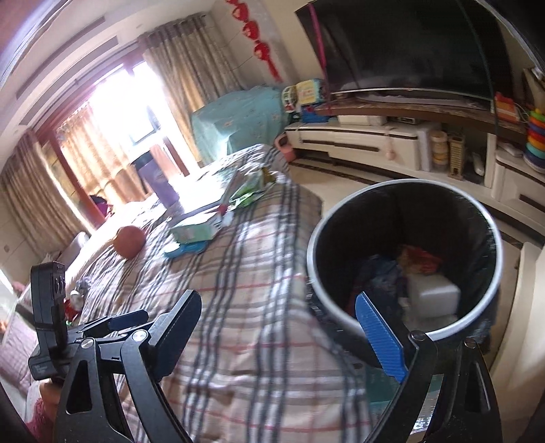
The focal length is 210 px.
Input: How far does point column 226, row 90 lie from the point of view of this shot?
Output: 214 cm
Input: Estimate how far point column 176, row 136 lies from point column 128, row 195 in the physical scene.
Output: 186 cm
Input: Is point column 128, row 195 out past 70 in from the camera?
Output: yes
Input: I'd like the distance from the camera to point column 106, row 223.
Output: 184 cm
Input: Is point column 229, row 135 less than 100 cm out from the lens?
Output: no
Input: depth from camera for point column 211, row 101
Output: 211 cm
